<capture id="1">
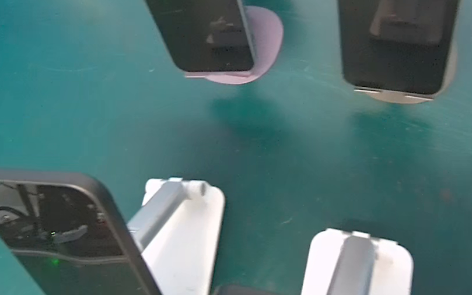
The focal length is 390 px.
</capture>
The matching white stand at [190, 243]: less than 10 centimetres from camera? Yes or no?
no
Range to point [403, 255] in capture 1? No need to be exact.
Its depth is about 24 centimetres.
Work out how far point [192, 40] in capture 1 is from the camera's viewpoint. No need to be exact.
The depth is 30 centimetres.
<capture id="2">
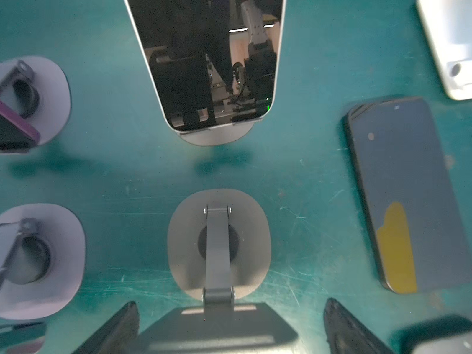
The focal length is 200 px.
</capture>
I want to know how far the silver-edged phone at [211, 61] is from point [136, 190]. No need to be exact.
Estimated: 11 centimetres.
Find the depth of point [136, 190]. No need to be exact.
That's 16 centimetres.
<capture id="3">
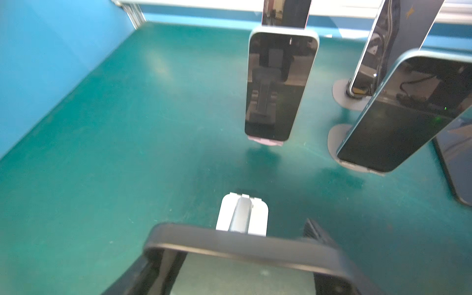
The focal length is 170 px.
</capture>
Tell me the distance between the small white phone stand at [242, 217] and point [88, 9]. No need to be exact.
Best guess: 61 centimetres.
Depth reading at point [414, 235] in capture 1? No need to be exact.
Looks like 25 centimetres.
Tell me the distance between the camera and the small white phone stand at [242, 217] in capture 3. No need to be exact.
Approximately 20 centimetres.
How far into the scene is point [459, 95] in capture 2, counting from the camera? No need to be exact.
Roughly 18 centimetres from the viewpoint.
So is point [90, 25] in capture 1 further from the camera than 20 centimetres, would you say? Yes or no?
yes
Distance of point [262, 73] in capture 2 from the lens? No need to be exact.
Roughly 11 centimetres from the viewpoint.
